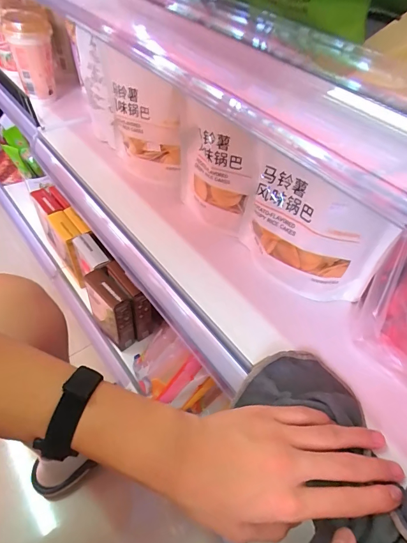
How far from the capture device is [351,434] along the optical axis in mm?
301

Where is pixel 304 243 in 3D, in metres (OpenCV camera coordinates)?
(0.108, -0.030, 0.380)

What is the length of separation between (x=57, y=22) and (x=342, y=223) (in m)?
0.756

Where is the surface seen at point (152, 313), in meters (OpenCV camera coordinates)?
(-0.106, 0.087, 0.730)

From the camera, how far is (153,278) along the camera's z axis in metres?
0.435

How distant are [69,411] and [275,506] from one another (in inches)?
6.65

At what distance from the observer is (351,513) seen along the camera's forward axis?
0.870ft

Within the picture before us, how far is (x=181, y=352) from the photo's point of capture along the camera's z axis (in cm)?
62.8

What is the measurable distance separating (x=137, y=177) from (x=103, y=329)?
0.327 m

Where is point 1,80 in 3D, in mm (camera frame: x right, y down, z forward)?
(-397, -376, 698)

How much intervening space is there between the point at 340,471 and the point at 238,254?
0.276 metres

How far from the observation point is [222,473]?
26.9 centimetres

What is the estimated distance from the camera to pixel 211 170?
1.421 ft

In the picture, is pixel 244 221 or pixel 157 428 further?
pixel 244 221

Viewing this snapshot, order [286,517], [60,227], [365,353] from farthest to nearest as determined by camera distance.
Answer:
[60,227], [365,353], [286,517]

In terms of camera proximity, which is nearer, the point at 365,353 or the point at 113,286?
the point at 365,353

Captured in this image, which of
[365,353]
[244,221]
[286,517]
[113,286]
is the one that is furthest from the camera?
[113,286]

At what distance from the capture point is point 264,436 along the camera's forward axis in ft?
0.940

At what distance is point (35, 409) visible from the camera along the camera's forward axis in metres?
0.258

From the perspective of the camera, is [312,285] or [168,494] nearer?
[168,494]

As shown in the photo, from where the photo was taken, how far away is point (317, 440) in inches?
11.48

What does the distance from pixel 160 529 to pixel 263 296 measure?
57.6 centimetres

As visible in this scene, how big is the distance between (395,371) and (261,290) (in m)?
0.166
